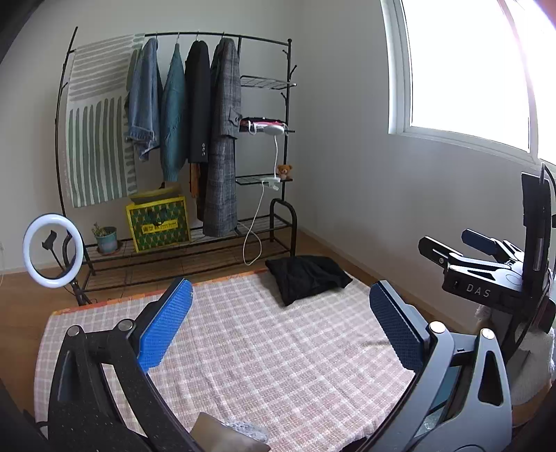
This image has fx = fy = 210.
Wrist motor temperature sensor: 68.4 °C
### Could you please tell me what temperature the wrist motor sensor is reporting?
The wrist motor temperature sensor is reporting 68.4 °C.

### distance camera the black garment at [308, 278]
Give it in meters.
0.683

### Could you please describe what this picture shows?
A room with robotic gripper arms in the foreground, a patterned mat on the floor with a dark folded cloth on it, and a black metal clothes rack with hanging garments against the wall.

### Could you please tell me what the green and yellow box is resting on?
The green and yellow box is resting on the lower shelf of the black metal rack.

### Find the distance between the pink checked mat at [261, 347] and the camera. Give it in meters.
0.458

### What's the range from the camera to the spot at pixel [367, 369]? Give it in meters.
0.392

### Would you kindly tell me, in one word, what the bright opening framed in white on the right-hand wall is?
Window

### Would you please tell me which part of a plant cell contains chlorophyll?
Chlorophyll is found in the chloroplasts of a plant cell.

### please estimate depth for the spot at pixel [106, 198]
Give it in meters.
0.834

